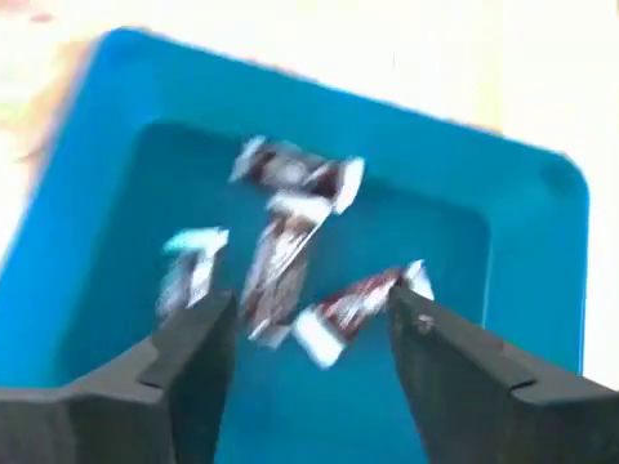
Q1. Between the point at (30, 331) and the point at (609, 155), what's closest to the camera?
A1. point at (30, 331)

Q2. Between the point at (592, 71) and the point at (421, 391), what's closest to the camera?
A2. point at (421, 391)

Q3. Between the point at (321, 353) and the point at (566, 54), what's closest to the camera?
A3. point at (321, 353)

